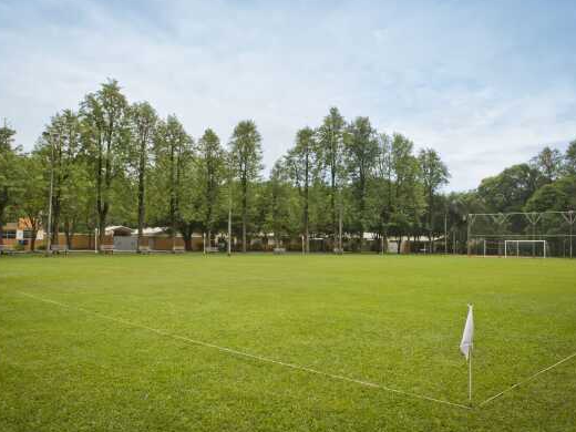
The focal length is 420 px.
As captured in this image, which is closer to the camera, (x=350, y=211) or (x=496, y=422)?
(x=496, y=422)

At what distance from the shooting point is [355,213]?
62511mm

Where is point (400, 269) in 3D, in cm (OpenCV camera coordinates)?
(675, 323, 2539)

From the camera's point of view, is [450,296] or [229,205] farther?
[229,205]

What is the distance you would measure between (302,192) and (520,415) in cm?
5903

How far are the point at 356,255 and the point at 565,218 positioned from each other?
27.3 meters

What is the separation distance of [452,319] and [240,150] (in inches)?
2026

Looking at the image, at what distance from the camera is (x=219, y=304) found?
11.1 metres

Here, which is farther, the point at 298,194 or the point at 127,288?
the point at 298,194

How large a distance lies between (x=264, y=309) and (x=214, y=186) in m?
48.5

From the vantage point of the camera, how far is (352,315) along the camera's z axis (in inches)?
379

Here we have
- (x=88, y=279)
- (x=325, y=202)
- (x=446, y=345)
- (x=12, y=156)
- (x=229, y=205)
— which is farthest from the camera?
(x=325, y=202)

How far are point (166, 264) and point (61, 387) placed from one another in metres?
24.1

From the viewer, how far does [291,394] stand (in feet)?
15.6

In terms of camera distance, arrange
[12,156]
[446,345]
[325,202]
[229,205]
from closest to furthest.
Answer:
[446,345] < [12,156] < [229,205] < [325,202]

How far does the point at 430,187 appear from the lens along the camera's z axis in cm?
7410

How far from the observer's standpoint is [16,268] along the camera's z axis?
73.5 feet

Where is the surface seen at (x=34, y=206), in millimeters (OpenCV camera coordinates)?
(-27146, -1012, 45480)

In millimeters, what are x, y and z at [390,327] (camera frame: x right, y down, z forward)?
(2012, 2186, 8306)

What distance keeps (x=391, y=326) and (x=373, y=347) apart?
1742 mm

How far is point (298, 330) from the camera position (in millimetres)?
7987

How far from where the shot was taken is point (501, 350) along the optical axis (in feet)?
22.1

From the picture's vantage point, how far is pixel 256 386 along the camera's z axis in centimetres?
504
